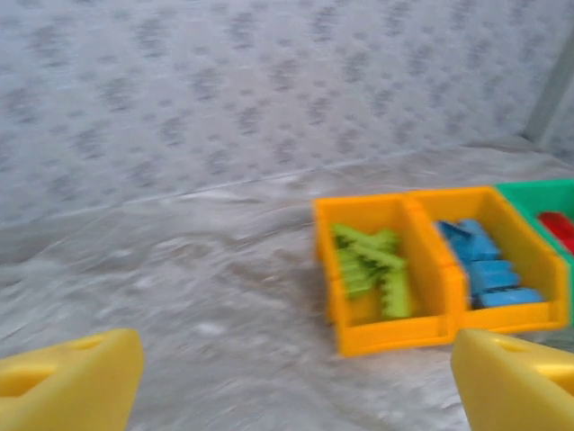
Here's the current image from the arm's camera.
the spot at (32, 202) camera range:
52.6 centimetres
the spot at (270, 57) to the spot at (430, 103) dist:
31.4 centimetres
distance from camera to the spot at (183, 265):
46.1 centimetres
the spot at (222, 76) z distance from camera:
49.7 centimetres
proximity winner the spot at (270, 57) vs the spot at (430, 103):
the spot at (270, 57)
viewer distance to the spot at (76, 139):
49.0 centimetres
